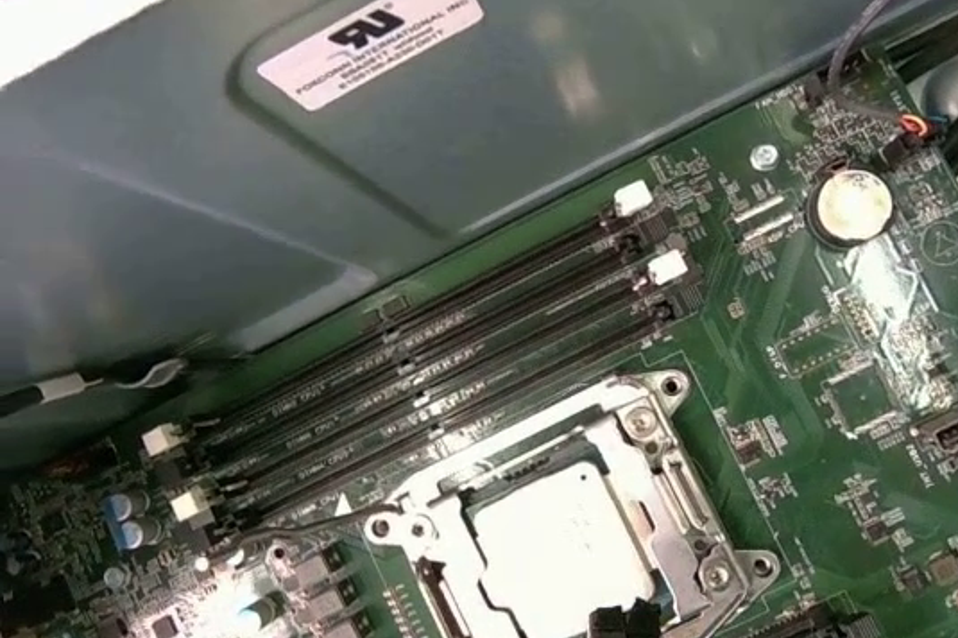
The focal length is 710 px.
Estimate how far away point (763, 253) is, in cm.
20.0
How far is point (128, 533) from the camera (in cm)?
20.5
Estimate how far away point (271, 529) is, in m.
0.207
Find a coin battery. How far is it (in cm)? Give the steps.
Pixel: (849, 205)
Edge pixels: (808, 206), (892, 206)
Apparent size = 892 − 808 = 84 px
Real size ≈ 2.2 cm
Depth = focal length × real size / apparent size = 710 × 2.2 / 84 = 18.6 cm
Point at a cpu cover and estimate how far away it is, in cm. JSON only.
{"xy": [692, 511], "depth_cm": 19.2}
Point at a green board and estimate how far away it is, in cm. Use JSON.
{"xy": [860, 364], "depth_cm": 19.6}
